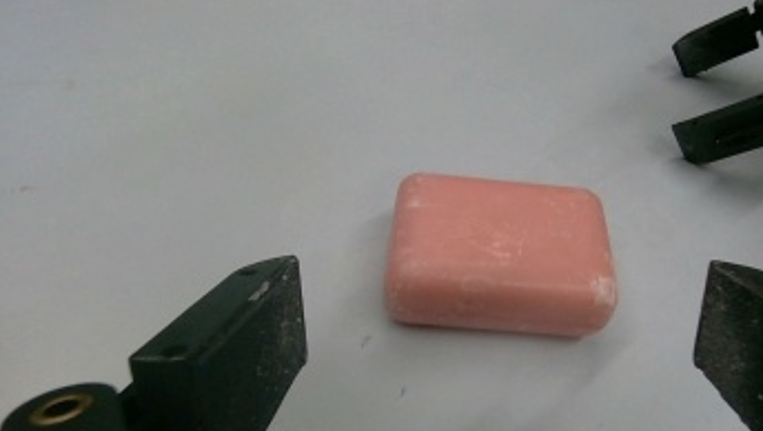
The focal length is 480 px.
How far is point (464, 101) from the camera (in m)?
0.251
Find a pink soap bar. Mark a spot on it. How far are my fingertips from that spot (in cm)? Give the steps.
Where the fingertips would meet: pixel (493, 287), depth ≈ 11.4 cm
Pink soap bar: pixel (500, 261), depth ≈ 15.5 cm
Forward = object depth − fingertip depth = 15.5 − 11.4 = 4.1 cm
Right of the fingertips ≈ 0.6 cm
Down from the fingertips ≈ -0.6 cm
Straight-line distance = √(forward² + right² + down²) = √(4.1² + 0.6² + (-0.6)²) = 4.2 cm
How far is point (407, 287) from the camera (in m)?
0.151
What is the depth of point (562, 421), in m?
0.155
